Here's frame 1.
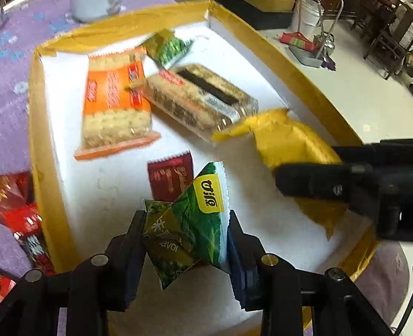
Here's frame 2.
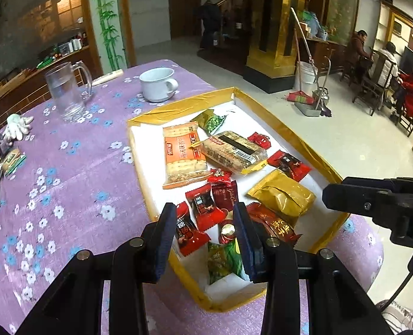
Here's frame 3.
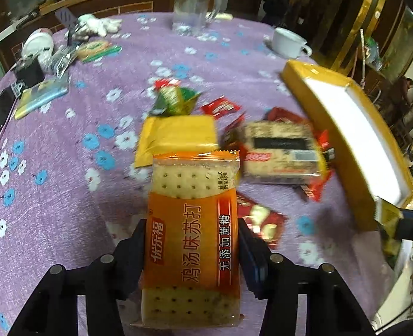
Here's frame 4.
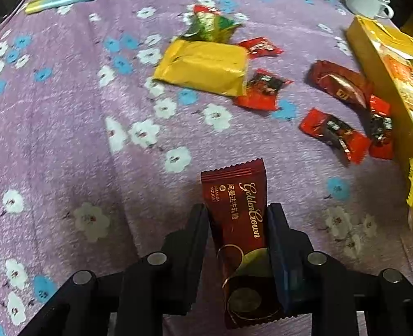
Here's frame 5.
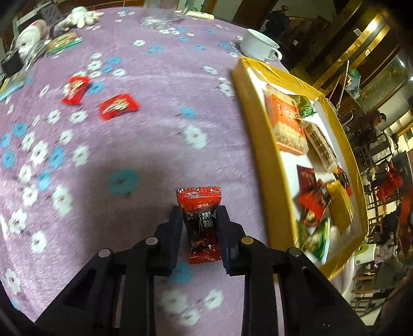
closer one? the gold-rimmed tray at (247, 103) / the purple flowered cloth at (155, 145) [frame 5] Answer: the purple flowered cloth
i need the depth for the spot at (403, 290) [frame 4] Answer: approx. 5.2 cm
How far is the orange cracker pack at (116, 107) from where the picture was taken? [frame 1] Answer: approx. 17.4 cm
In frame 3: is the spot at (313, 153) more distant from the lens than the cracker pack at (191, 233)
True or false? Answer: true
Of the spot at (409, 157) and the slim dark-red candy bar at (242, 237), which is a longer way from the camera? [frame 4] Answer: the spot at (409, 157)
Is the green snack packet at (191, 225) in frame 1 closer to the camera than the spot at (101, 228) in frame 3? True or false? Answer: true
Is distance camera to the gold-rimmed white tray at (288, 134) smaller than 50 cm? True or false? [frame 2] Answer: true
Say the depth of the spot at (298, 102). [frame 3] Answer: approx. 27.7 cm
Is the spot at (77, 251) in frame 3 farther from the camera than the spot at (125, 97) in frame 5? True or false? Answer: false
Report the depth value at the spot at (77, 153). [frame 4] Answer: approx. 17.0 cm
